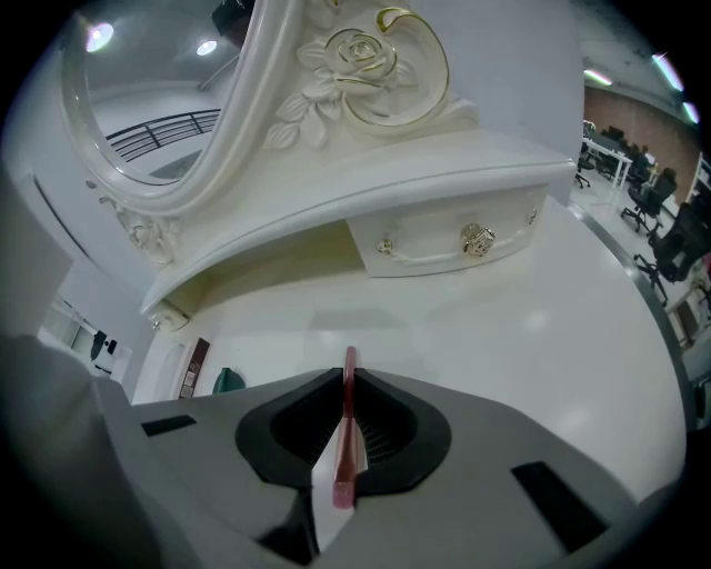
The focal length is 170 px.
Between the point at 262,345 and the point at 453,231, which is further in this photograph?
the point at 262,345

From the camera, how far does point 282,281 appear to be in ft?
0.722

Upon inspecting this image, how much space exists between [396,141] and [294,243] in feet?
0.645

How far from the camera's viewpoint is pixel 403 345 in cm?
11.8

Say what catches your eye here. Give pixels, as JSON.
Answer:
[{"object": "thin pink stick", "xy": [347, 445]}]

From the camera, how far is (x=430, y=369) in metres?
0.101

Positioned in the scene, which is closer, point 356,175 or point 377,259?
point 356,175

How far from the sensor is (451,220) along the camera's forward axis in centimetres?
9.8

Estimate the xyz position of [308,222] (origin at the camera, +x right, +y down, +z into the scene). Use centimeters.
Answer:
(-2.7, -4.0, 10.1)

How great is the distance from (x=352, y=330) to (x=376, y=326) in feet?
0.067

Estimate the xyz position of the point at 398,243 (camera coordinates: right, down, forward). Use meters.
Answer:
(0.036, -0.032, 0.123)

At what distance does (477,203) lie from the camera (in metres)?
0.084

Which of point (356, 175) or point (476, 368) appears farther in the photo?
point (356, 175)

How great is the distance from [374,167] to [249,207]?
7.77 inches

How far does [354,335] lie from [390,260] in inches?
2.74

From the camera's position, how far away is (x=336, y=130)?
14.4 cm

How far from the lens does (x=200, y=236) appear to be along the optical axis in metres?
0.246

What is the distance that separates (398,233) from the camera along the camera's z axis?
116 millimetres
